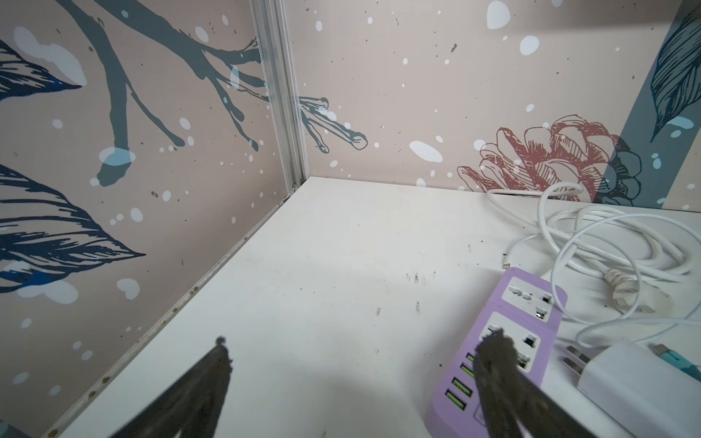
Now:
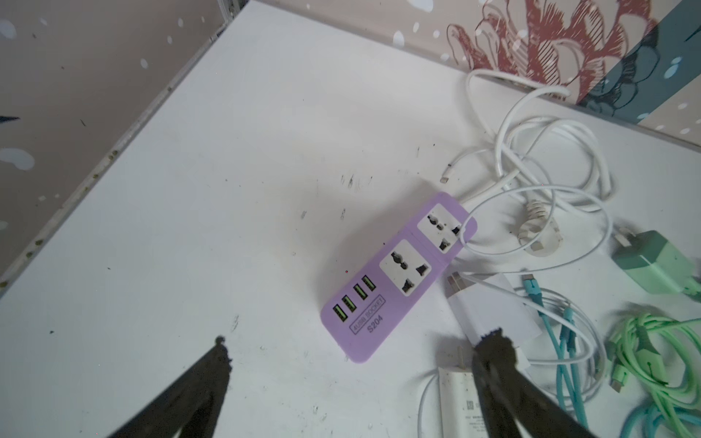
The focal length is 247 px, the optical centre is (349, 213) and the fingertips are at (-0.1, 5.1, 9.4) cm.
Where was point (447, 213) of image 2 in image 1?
[527, 284]
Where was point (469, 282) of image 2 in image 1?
[593, 353]
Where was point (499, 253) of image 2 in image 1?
[605, 322]
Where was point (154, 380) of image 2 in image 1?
out of view
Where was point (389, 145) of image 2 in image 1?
[441, 246]
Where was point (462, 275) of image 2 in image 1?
[579, 349]
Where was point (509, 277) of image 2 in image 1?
[638, 345]
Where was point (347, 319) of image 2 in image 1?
[467, 407]
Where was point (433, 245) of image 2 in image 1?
[529, 314]
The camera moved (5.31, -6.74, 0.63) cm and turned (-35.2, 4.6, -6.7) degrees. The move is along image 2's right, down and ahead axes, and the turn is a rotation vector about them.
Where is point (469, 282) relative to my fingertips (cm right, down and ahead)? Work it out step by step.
In image 1: (593, 353)
Lens distortion: small
Without the rotation = (593, 353) rotated by (35.2, -4.6, 6.7) degrees = (520, 206)
Disparity in y = 206 − 282 = -76 px
Pixels from centre = 206 − 213 = -7 px
Depth = (focal length × move down − pixels from centre × move ahead) / disparity = (247 × (-6.74) − (-7) × 0.63) / (-76) = (-1664.78 − (-4.41)) / (-76) = -1660.37 / (-76) = 21.8 cm
Right of the camera ≈ 10.7 cm
Down from the camera ≈ 5.7 cm
Offset = (right, down, depth) − fingertips = (10.7, 5.7, 21.8) − (-0.1, 5.1, 9.4) = (10.8, 0.6, 12.4) cm
Would the fingertips close on that exact spot? no
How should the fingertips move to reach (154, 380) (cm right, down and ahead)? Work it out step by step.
In image 1: out of view, so can't triangulate
Depth by eye ≈ 19.1 cm
Right of the camera ≈ -15.1 cm
Down from the camera ≈ 12.1 cm
Offset = (right, down, depth) − fingertips = (-15.1, 12.1, 19.1) − (-0.1, 5.1, 9.4) = (-15.0, 7.0, 9.7) cm
Would the fingertips close on that exact spot? no
